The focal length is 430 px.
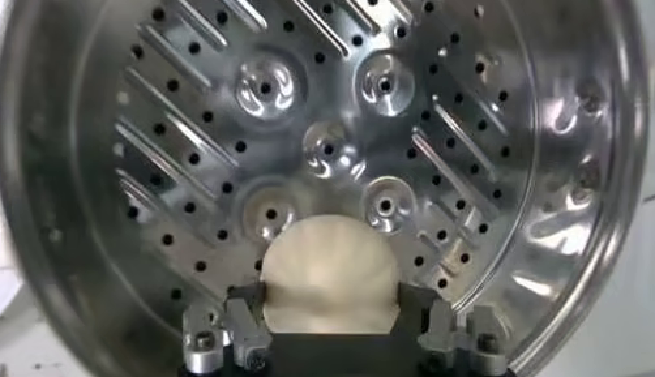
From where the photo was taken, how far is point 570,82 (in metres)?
0.252

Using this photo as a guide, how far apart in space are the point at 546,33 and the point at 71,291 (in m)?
0.284

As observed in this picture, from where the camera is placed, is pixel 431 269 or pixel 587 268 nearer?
pixel 587 268

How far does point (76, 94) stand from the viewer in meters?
0.196

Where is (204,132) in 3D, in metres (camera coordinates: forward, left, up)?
(0.237, 0.069, 0.031)

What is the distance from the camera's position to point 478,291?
281 mm

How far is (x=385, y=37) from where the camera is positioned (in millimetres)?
253

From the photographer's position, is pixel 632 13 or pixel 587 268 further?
pixel 587 268

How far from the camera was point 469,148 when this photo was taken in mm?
274

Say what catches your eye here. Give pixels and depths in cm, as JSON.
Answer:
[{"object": "steamer", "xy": [320, 120], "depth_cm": 25.1}]

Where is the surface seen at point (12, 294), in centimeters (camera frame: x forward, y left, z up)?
(33.5, 25.8, -8.6)

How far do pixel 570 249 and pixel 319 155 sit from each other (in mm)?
152

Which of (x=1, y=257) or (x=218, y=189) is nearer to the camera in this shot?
(x=1, y=257)

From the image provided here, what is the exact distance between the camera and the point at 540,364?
22.7 cm

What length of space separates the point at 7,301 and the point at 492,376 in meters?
0.370

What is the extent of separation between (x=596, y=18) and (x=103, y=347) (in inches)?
11.12

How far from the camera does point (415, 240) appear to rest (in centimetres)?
27.5

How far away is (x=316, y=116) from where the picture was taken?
25.0 centimetres
